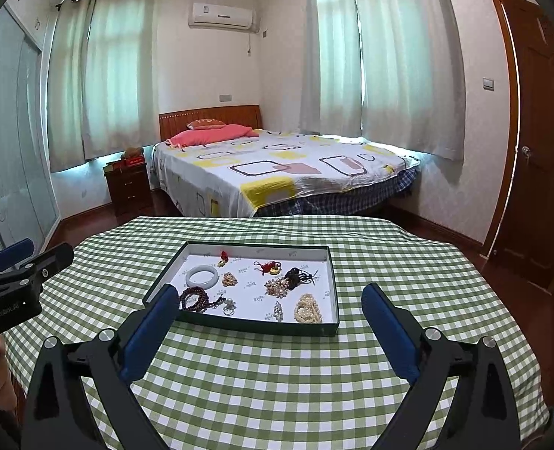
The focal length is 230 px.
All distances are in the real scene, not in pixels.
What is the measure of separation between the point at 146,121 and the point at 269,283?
2.440 metres

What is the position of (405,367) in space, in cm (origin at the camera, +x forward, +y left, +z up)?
(6.4, -4.8, -5.3)

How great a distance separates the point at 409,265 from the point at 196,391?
0.491m

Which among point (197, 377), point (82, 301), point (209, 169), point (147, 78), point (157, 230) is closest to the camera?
point (197, 377)

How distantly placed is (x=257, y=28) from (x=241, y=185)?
9.912 ft

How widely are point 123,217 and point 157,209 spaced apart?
1.243 feet

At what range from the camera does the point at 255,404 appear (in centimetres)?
22.5

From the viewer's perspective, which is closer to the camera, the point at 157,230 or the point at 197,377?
the point at 197,377

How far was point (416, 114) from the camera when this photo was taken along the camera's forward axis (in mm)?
1291

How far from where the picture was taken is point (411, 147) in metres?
1.409

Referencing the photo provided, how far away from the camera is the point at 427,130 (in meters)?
1.302

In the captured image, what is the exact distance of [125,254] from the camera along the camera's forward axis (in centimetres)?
52.5

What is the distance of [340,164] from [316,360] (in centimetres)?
107.7

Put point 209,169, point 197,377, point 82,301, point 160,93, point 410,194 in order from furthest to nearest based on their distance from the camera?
point 160,93 > point 410,194 > point 209,169 > point 82,301 > point 197,377

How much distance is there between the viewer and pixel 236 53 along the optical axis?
240.7 cm

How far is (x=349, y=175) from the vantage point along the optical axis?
1.085 m

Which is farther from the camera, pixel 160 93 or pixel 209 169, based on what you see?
pixel 160 93

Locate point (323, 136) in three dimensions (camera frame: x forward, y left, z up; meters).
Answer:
(2.067, -0.453, 0.849)

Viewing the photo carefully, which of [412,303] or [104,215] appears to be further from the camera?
[104,215]

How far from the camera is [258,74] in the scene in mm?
2670

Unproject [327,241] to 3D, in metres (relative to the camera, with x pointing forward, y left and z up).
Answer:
(0.558, -0.124, -0.040)

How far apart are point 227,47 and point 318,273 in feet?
10.247

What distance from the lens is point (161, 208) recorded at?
2083mm
